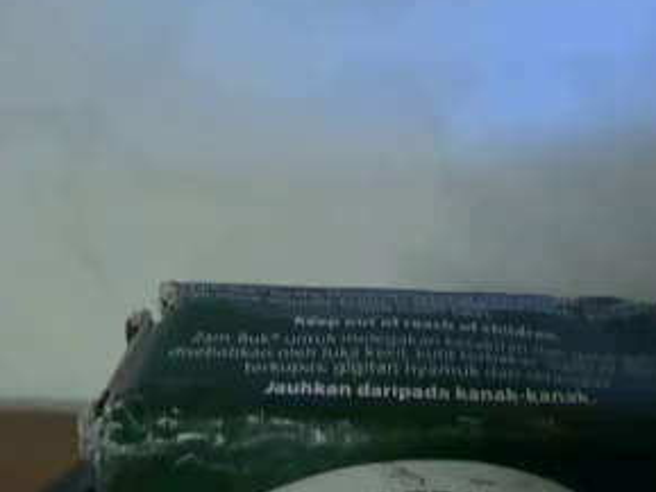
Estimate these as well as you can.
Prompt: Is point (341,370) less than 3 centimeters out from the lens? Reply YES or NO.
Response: NO

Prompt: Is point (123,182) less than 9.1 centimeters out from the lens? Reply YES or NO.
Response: NO

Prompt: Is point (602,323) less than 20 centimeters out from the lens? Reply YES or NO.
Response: YES

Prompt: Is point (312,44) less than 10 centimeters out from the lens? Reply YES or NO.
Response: NO

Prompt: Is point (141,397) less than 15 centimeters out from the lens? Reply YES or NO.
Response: YES

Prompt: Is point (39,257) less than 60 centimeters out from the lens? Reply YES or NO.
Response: YES

